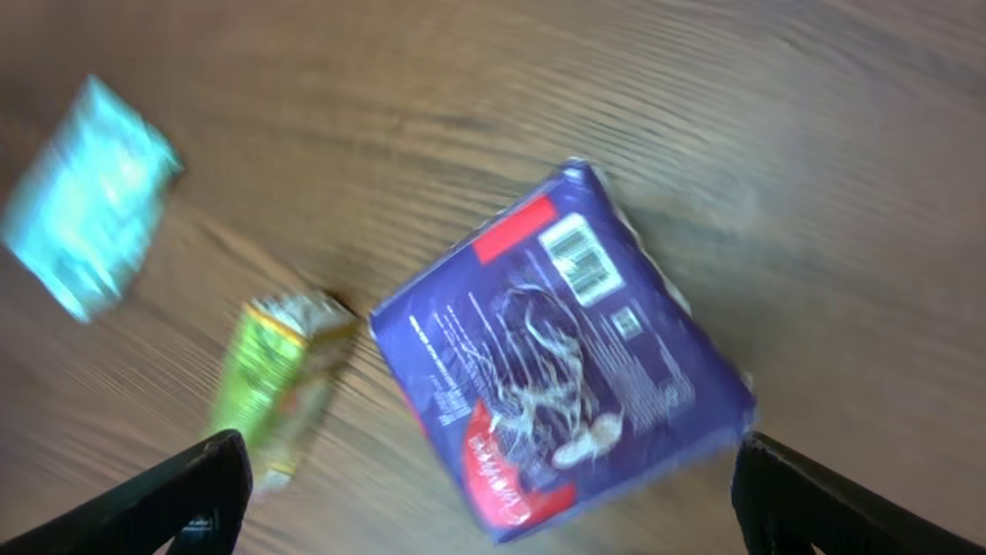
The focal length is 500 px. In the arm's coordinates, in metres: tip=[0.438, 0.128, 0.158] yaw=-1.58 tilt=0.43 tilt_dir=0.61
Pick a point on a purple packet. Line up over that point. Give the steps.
Purple packet: at (573, 387)
Going straight down, the gripper lands at: (558, 345)
Offset right in the picture ≈ 0.006 m
Offset up in the picture ≈ -0.016 m
Picture right, in the arm's axes = (cos(yaw), sin(yaw)) = (cos(-1.58), sin(-1.58)) = (-0.009, -1.000)
Picture up, in the arm's axes = (-sin(yaw), cos(yaw)) = (1.000, -0.009)
Move = offset right × picture right + offset up × picture up = 0.006 × (-0.009, -1.000) + (-0.016) × (1.000, -0.009) = (-0.016, -0.006) m
New position = tip + move = (0.438, 0.128) + (-0.016, -0.006) = (0.422, 0.122) m
Distance to move = √((-0.016)² + (-0.006)²) = 0.017 m
Lined up to begin with (within 0.02 m)? 0.017 < 0.02, so yes
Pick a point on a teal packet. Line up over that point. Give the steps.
Teal packet: at (87, 201)
Going straight down, the gripper lands at: (558, 345)
Offset right in the picture ≈ -0.313 m
Offset up in the picture ≈ 0.063 m
Picture right, in the arm's axes = (cos(yaw), sin(yaw)) = (cos(-1.58), sin(-1.58)) = (-0.009, -1.000)
Picture up, in the arm's axes = (-sin(yaw), cos(yaw)) = (1.000, -0.009)
Move = offset right × picture right + offset up × picture up = -0.313 × (-0.009, -1.000) + 0.063 × (1.000, -0.009) = (0.066, 0.312) m
New position = tip + move = (0.438, 0.128) + (0.066, 0.312) = (0.504, 0.440) m
Distance to move = √(0.066² + 0.312²) = 0.319 m
Lined up to begin with (within 0.02 m)? 0.319 ≥ 0.02, so no
